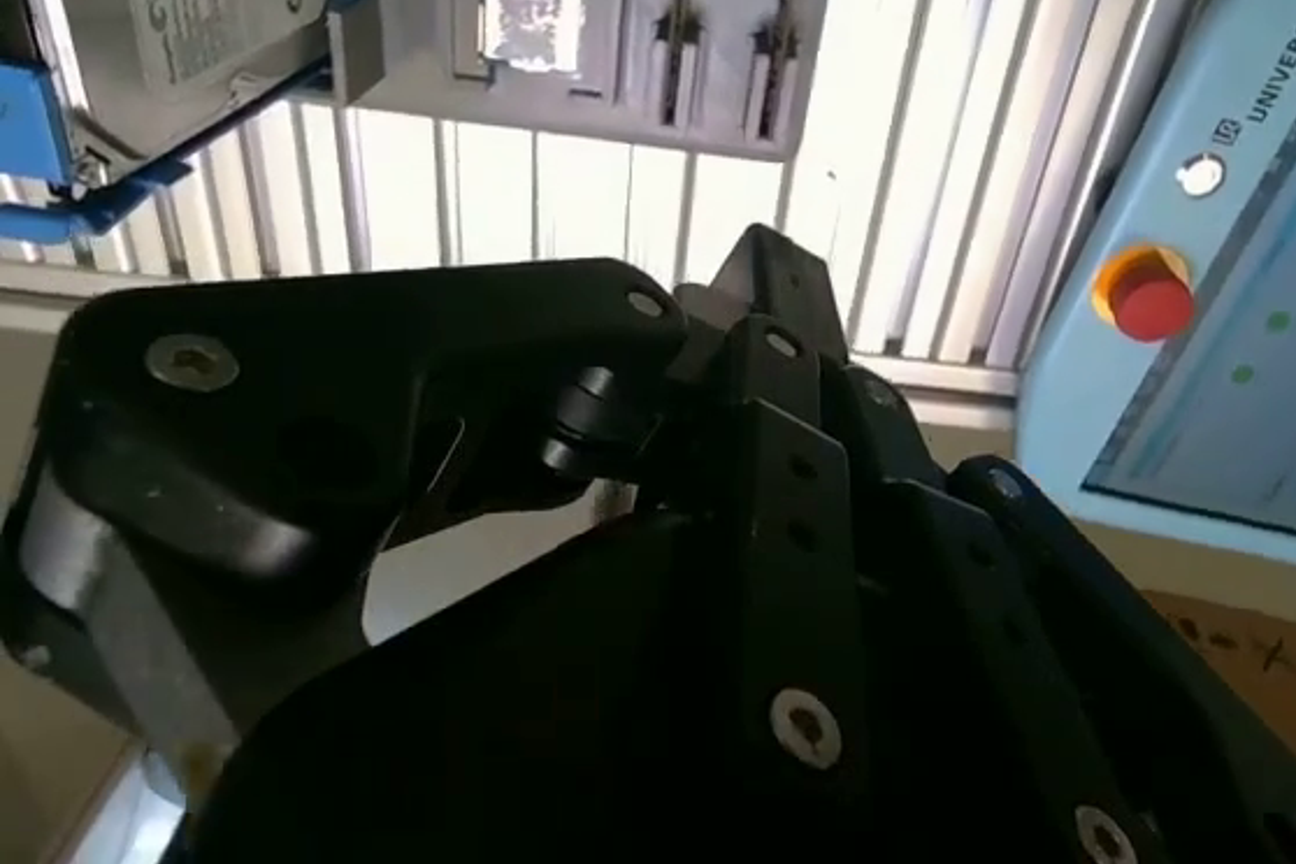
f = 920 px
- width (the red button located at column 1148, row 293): 0.031 m
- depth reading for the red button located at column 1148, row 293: 0.343 m
